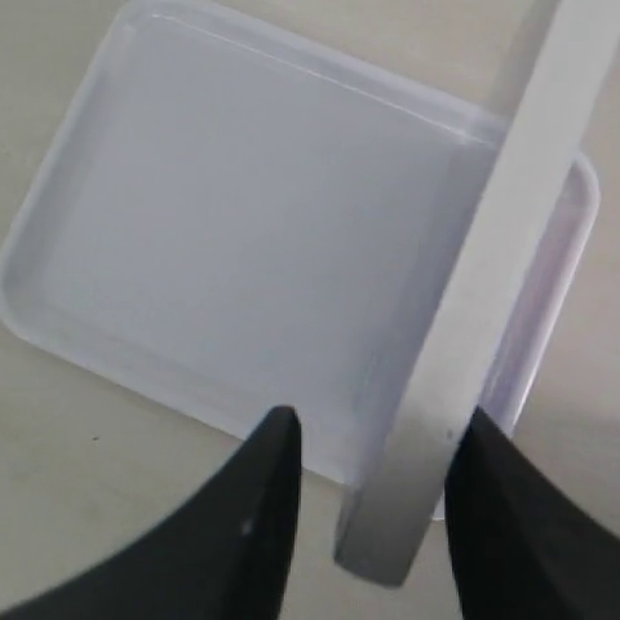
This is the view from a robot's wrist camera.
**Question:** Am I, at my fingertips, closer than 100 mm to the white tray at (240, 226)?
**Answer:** No

